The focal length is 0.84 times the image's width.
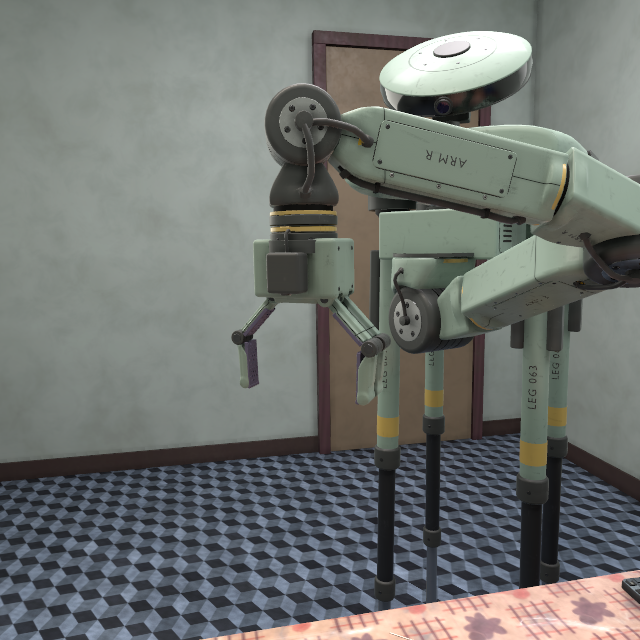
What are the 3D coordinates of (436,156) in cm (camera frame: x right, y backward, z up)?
(10.4, -48.2, 14.6)

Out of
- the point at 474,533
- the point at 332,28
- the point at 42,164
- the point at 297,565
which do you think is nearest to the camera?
the point at 297,565

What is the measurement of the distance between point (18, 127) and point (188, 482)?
1788mm

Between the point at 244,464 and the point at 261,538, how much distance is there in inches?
28.60

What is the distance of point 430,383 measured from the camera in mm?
1272

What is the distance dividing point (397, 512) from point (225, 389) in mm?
1059

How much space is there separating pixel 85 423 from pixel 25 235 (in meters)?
0.931

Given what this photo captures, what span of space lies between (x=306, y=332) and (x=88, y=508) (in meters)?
1.283

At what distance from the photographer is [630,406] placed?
7.650 feet

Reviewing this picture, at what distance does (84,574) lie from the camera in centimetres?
183.2

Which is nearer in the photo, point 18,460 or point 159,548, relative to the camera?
point 159,548

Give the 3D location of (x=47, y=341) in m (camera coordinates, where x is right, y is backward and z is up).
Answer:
(-1.290, -2.554, -0.102)

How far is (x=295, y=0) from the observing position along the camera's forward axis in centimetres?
259.0

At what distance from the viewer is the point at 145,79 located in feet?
8.193

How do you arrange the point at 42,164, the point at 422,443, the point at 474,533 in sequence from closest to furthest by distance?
the point at 474,533, the point at 42,164, the point at 422,443

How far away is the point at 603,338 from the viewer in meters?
2.474

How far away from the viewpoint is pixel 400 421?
2.947 meters

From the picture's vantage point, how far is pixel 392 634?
462 millimetres

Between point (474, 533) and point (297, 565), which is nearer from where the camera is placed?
point (297, 565)

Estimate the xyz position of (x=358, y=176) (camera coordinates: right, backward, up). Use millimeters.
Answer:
(35, -486, 129)

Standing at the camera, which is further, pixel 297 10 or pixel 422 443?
pixel 422 443

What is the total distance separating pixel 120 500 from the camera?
237.0 centimetres

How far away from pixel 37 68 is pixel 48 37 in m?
0.144
